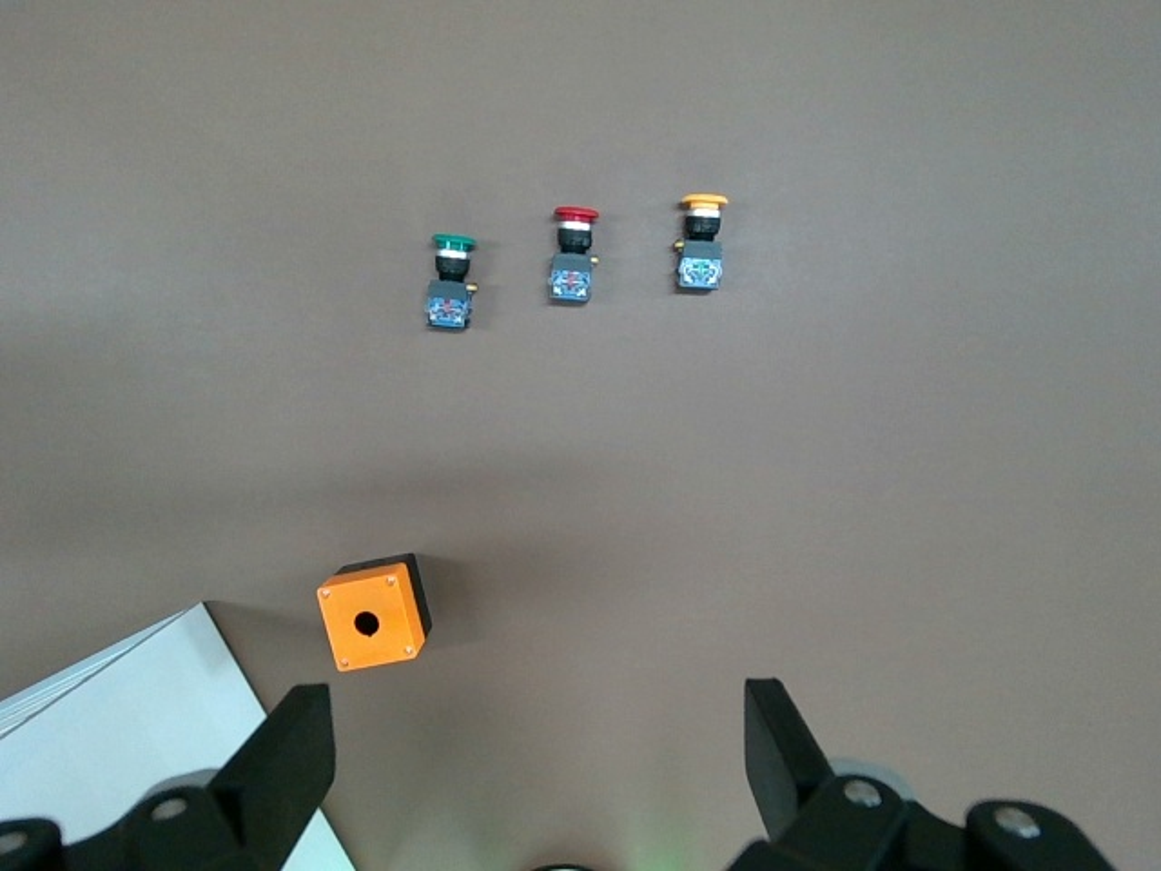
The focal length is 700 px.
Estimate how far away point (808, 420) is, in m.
0.635
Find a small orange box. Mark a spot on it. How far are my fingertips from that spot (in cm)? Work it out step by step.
Where the fingertips would meet: pixel (538, 694), depth ≈ 16.4 cm
Small orange box: pixel (376, 617), depth ≈ 61.3 cm
Ahead = object depth - fingertip depth = 61.3 - 16.4 = 44.9 cm
Right of the fingertips ≈ -17.1 cm
Down from the fingertips ≈ 9.7 cm
Total distance = √(ahead² + right² + down²) = √(44.9² + (-17.1)² + 9.7²) = 49.0 cm
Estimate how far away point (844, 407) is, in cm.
63.3
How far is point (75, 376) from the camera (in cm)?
64.0
